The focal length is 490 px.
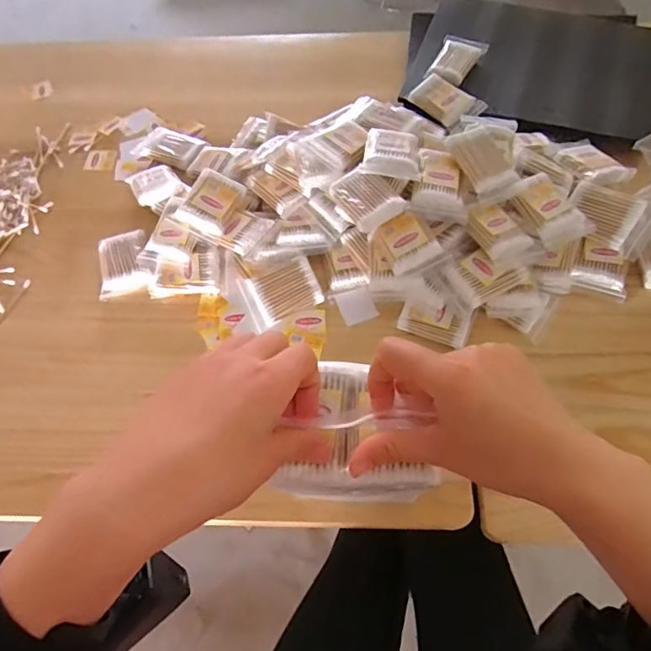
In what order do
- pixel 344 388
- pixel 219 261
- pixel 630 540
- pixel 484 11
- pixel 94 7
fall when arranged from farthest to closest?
pixel 94 7 → pixel 484 11 → pixel 219 261 → pixel 344 388 → pixel 630 540

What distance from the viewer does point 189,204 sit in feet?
1.884

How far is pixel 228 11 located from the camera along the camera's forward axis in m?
1.919

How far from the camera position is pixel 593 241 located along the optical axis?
0.569m

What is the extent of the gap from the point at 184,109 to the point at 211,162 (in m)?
0.215

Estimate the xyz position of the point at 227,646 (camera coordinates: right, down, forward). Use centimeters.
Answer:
(-17.8, 58.4, 90.0)

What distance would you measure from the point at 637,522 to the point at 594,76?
2.291 ft

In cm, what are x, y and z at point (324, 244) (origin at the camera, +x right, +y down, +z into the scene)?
(-0.1, -9.5, 58.1)

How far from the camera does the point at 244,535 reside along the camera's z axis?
3.186 feet

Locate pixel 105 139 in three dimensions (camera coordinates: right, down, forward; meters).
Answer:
(-0.327, -0.277, 0.735)

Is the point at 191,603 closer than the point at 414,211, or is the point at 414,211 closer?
the point at 414,211

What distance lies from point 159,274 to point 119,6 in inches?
83.54

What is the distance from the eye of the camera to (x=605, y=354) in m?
0.552

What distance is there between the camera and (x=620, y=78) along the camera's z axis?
0.704 metres

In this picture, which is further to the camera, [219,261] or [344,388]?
[219,261]

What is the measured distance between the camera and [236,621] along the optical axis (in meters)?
0.919

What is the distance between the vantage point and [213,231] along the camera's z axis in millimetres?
582

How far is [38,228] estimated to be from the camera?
0.654 m

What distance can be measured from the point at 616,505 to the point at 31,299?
630 mm

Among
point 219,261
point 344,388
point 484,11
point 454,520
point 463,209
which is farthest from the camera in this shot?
point 484,11

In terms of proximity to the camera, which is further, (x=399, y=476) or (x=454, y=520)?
(x=454, y=520)

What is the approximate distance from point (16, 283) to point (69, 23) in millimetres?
2033

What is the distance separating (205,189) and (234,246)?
3.07 inches
